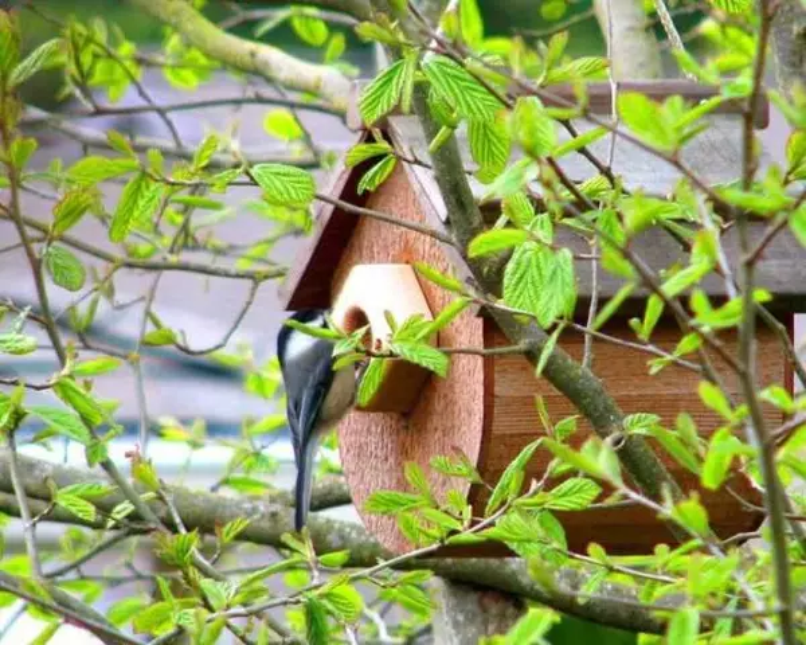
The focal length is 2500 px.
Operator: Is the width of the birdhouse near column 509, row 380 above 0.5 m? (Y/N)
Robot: N
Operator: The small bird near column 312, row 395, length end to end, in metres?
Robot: 0.13 m
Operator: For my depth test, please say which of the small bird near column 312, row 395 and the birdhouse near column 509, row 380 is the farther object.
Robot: the small bird
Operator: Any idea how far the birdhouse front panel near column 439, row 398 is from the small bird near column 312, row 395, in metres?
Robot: 0.17 m
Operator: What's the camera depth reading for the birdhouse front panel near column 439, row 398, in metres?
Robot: 1.26 m
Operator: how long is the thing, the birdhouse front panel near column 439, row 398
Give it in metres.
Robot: 0.20 m
